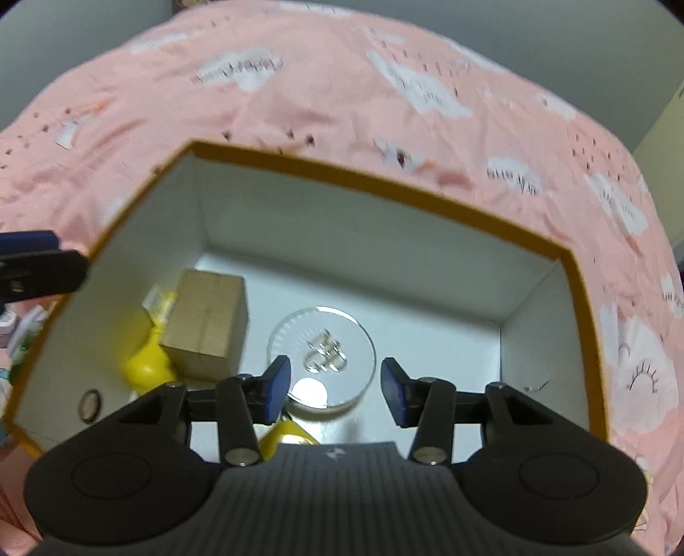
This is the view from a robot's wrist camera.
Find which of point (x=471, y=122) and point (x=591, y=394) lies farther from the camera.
point (x=471, y=122)
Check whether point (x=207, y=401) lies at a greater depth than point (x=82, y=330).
no
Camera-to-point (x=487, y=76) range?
about 70.5 cm
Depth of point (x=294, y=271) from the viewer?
about 27.6 cm
